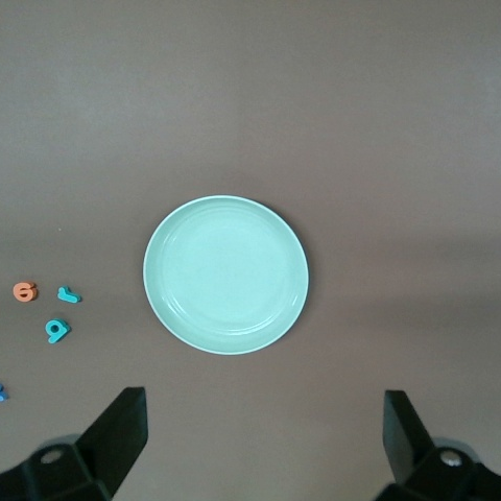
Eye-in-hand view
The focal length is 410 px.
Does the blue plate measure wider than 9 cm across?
Yep.
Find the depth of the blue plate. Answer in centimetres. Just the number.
50.4
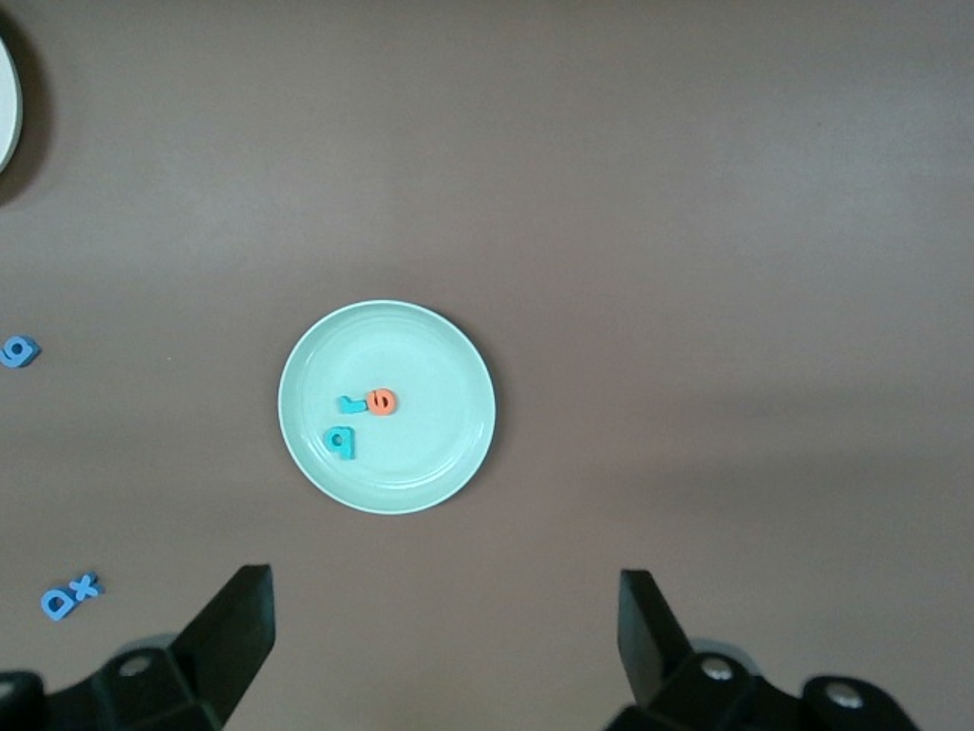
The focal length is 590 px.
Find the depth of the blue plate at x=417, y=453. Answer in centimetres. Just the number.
55.9
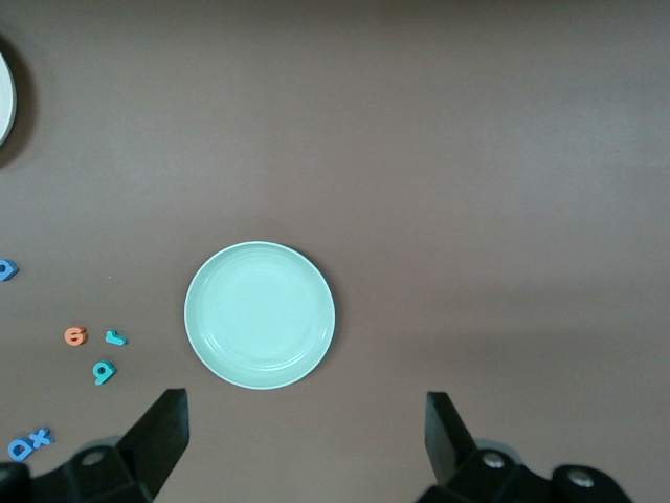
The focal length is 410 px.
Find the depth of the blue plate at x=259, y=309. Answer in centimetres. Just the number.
55.0
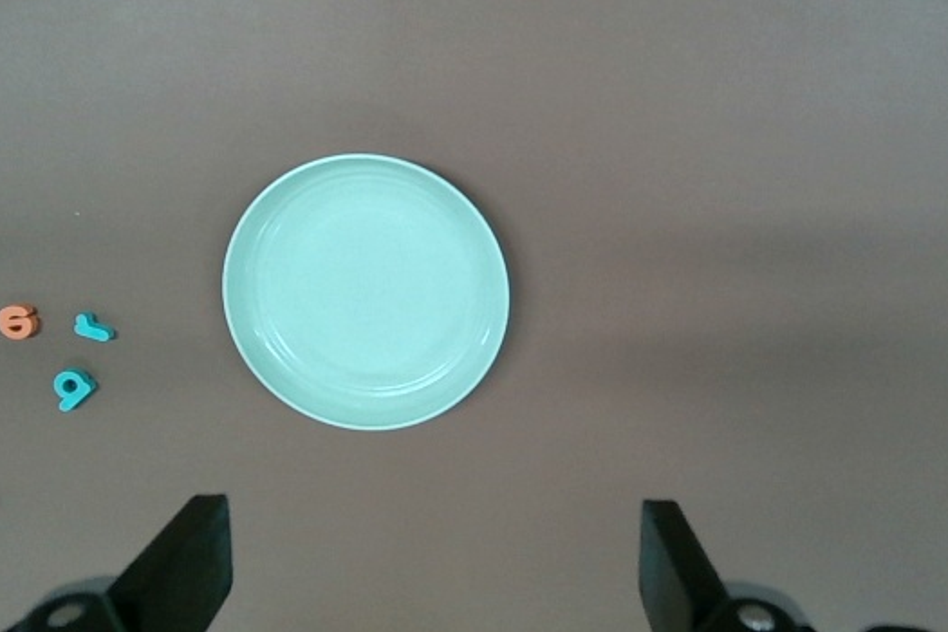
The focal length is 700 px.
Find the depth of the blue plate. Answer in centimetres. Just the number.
49.9
